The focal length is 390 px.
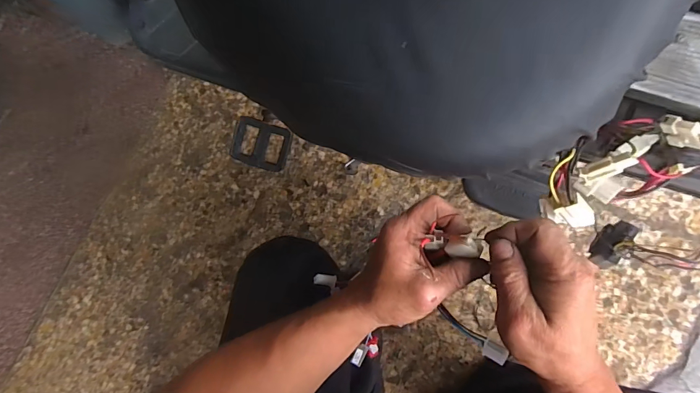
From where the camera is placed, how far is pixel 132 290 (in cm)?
84.1

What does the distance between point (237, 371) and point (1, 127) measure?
3.326 ft

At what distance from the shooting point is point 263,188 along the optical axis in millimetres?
842

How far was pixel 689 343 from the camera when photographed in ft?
2.240

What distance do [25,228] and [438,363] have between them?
0.951m

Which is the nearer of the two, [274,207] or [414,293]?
[414,293]

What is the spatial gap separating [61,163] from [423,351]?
0.925 meters

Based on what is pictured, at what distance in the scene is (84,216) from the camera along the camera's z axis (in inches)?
34.65

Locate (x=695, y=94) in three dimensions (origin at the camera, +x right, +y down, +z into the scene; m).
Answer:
(0.273, -0.081, 0.304)

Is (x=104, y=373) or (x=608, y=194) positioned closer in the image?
(x=608, y=194)

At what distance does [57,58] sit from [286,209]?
0.679 meters

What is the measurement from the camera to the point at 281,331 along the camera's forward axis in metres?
0.341

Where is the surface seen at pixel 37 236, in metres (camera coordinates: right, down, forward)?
(-0.708, 0.090, 0.873)

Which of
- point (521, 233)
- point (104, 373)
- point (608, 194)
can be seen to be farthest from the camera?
point (104, 373)

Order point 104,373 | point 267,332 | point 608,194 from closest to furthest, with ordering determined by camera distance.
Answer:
point 608,194 → point 267,332 → point 104,373

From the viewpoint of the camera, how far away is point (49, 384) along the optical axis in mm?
837

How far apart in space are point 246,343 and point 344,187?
1.657 ft

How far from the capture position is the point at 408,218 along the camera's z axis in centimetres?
30.8

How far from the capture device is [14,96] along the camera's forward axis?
3.064ft

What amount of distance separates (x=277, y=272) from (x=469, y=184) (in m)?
0.353

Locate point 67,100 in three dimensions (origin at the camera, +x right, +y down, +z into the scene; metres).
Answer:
(-0.674, -0.230, 0.921)

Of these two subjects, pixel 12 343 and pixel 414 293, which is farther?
pixel 12 343

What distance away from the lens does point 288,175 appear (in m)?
0.838
